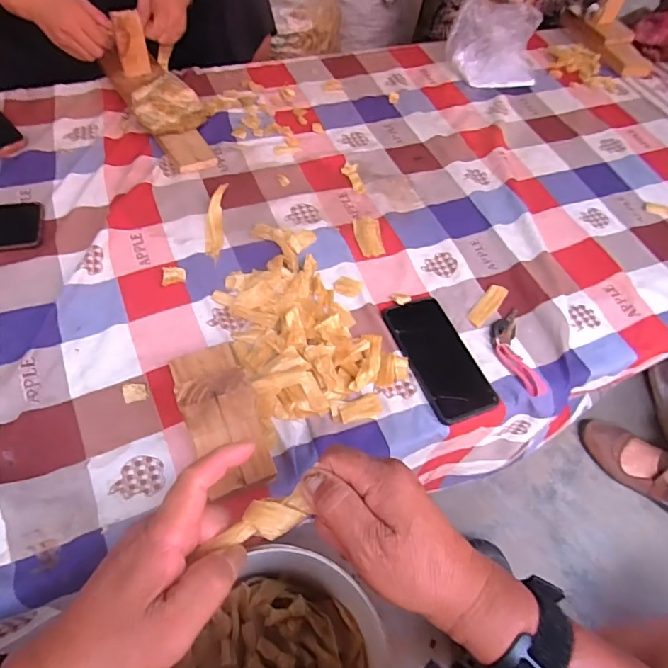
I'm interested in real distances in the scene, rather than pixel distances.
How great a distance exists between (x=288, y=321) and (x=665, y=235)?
1.929ft

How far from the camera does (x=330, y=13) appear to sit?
1.19 m

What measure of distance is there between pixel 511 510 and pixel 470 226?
505mm

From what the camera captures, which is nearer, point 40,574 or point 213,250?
point 40,574

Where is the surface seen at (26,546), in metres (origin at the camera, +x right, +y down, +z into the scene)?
(-0.276, 0.191, 0.423)

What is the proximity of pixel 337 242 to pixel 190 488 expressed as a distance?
441 mm

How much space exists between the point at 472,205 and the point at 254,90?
43.3 cm

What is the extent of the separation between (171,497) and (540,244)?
23.55 inches

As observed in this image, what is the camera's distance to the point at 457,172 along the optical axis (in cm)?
75.9

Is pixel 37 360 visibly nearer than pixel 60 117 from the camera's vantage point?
Yes

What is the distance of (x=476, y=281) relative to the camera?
64.7cm

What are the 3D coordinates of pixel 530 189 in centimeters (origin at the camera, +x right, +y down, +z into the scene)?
(30.9, -22.8, 75.2)

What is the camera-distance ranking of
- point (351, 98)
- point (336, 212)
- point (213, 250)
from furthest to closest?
point (351, 98) → point (336, 212) → point (213, 250)

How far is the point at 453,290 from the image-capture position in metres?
0.64

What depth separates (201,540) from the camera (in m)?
0.30

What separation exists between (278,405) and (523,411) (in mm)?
291

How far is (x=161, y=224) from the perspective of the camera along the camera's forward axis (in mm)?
648

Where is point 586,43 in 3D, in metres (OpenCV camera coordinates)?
(0.537, -0.617, 1.013)

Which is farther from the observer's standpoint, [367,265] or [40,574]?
[367,265]

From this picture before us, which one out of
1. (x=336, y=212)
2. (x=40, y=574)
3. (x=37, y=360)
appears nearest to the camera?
(x=40, y=574)

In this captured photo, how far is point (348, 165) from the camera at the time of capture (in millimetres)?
746

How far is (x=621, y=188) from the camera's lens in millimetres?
777

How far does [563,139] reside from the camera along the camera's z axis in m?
0.83
